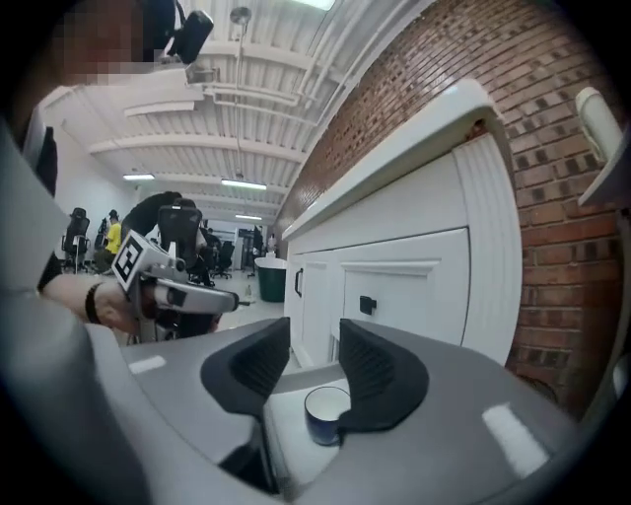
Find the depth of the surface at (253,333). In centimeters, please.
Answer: 7.9
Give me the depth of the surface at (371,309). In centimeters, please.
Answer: 25.8
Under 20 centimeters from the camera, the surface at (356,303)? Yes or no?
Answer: No.
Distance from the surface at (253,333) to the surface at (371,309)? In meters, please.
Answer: 0.235
